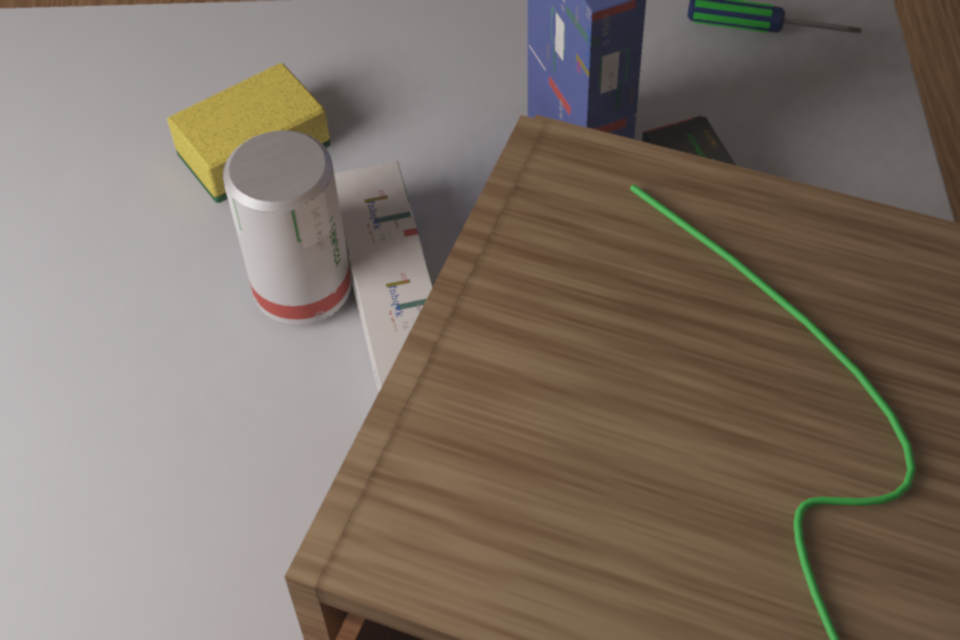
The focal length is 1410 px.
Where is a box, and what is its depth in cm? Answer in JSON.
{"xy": [383, 259], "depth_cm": 91.2}
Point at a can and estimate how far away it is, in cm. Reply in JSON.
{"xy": [289, 226], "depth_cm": 84.3}
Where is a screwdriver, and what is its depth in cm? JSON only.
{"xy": [751, 16], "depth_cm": 106.9}
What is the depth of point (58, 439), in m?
0.88
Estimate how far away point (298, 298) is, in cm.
89.9
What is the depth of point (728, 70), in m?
1.06
